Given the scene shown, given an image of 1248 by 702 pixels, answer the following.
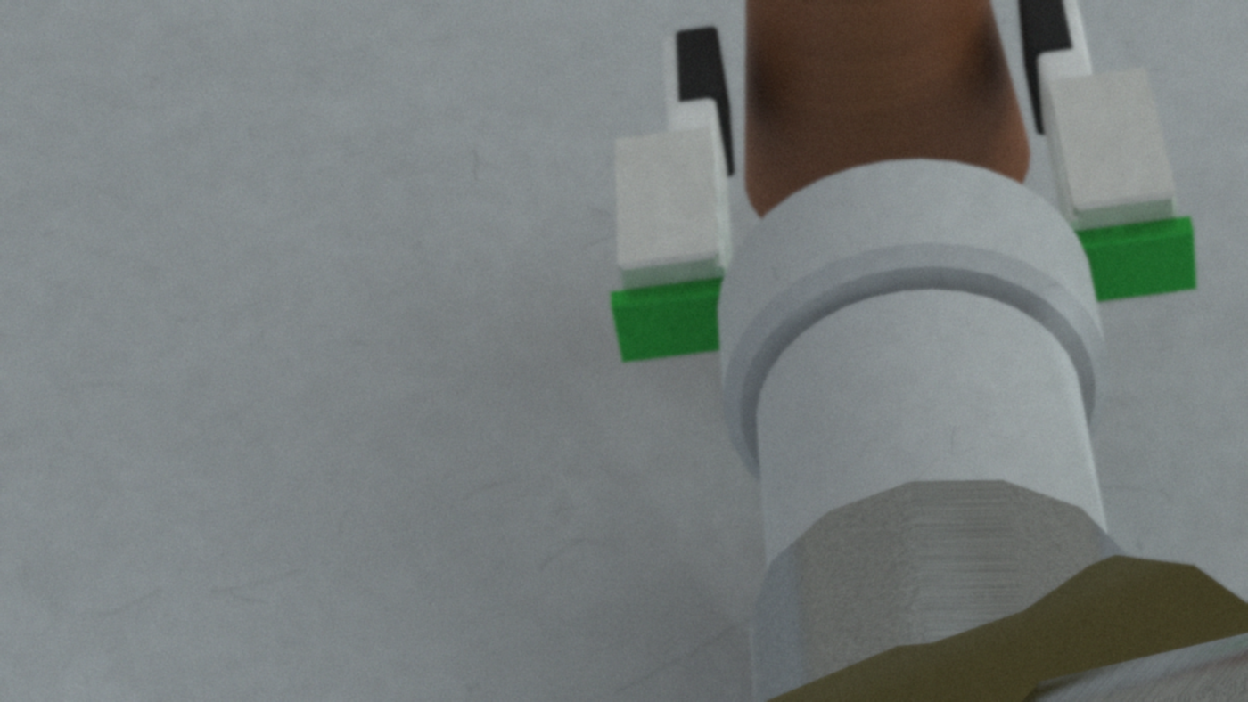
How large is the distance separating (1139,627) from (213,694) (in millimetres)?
220

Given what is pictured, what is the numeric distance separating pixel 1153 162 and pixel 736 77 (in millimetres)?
268

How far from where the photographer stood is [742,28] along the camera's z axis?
0.94m

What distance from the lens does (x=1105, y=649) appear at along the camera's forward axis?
52.1 cm

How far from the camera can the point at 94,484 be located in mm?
730

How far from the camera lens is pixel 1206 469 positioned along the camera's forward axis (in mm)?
736

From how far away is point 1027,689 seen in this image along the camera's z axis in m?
0.51

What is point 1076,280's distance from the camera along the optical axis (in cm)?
62.8

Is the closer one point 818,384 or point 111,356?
point 818,384

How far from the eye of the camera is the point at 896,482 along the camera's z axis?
57.2cm

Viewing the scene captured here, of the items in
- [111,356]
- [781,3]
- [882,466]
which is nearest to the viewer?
[882,466]

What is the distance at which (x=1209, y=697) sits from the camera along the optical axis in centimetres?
47.0

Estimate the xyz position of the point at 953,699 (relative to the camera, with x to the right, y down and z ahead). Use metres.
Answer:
(0.053, 0.056, 0.510)

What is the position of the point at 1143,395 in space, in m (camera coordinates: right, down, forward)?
(0.126, 0.011, 0.764)

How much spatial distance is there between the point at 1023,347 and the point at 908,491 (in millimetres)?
56

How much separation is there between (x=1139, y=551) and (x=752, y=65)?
14.2 cm

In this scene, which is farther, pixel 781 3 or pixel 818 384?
pixel 781 3

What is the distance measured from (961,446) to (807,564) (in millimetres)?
37

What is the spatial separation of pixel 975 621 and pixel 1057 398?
78 millimetres

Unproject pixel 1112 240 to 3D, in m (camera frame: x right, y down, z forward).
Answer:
(0.101, -0.023, 0.652)

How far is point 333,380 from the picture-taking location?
76.9cm

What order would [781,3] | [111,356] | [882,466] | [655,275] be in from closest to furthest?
[882,466], [655,275], [781,3], [111,356]
